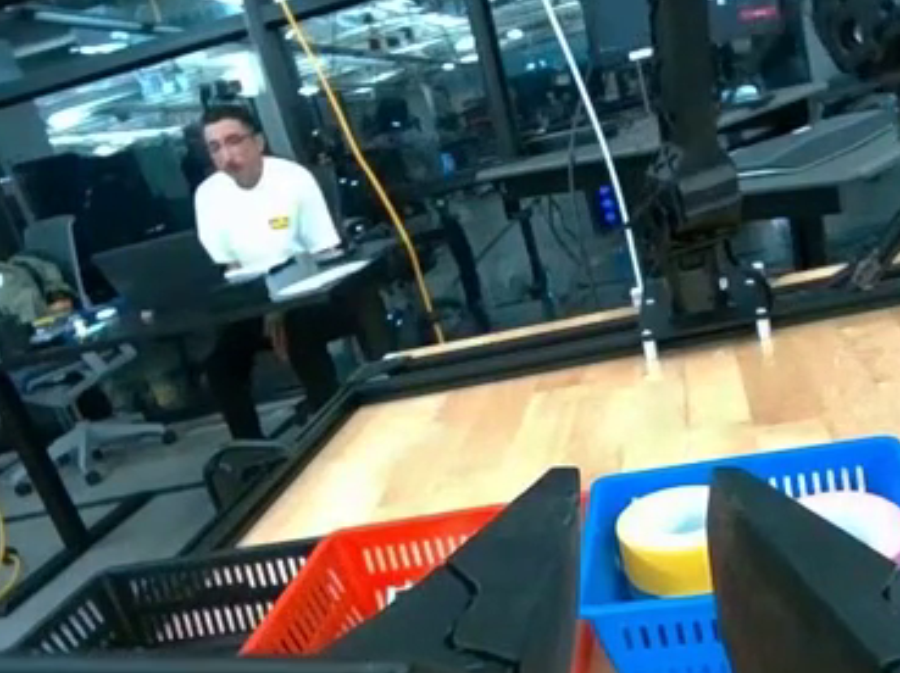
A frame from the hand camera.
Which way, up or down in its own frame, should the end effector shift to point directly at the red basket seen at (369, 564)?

down

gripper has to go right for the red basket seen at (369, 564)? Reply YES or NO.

NO

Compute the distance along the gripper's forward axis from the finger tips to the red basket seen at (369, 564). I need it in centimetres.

27.1

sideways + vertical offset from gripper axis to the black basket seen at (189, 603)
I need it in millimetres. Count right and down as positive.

(-230, 229)

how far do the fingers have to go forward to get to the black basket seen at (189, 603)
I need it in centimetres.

28.2

